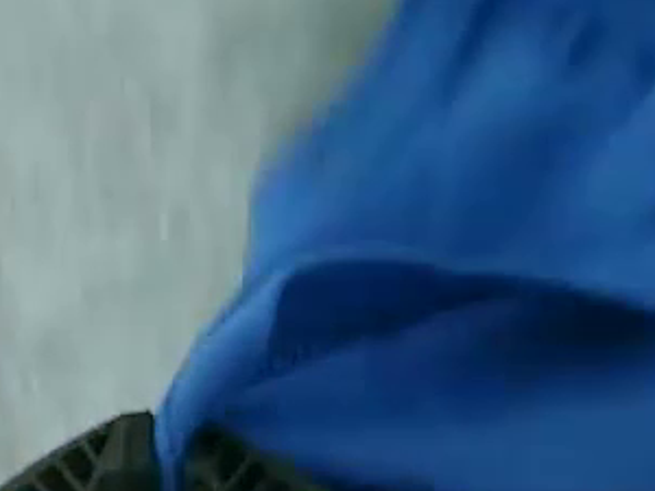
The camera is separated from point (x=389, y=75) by 10 inches.
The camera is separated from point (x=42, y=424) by 11 inches.
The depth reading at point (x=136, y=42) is 12 inches.
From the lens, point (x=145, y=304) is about 11 inches away.
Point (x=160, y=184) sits 12 inches from the camera.
